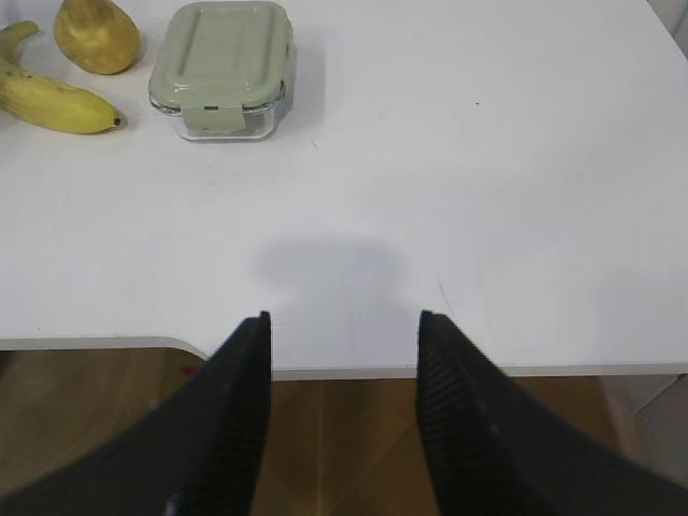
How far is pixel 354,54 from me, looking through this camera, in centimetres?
51.0 centimetres, roughly.
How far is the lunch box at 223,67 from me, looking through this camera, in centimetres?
39.8 centimetres, roughly.
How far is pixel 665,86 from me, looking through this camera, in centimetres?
48.5 centimetres, roughly.
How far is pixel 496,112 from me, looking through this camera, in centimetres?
46.2 centimetres, roughly.
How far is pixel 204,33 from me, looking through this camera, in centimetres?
42.3 centimetres, roughly.
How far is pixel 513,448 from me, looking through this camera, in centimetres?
6.9 centimetres, roughly.
